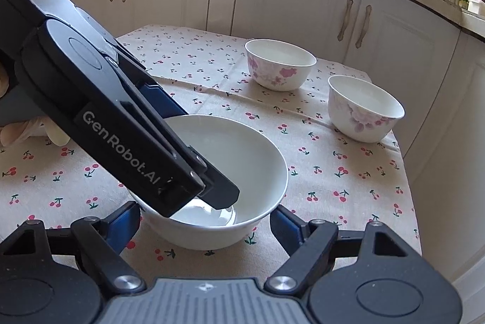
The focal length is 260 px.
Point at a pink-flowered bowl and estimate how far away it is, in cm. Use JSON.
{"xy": [280, 63], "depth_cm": 32.2}
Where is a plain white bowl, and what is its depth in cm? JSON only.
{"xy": [250, 185], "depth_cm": 17.2}
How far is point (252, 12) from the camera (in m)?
0.733
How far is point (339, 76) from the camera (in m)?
0.318
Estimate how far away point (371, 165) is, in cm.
25.6
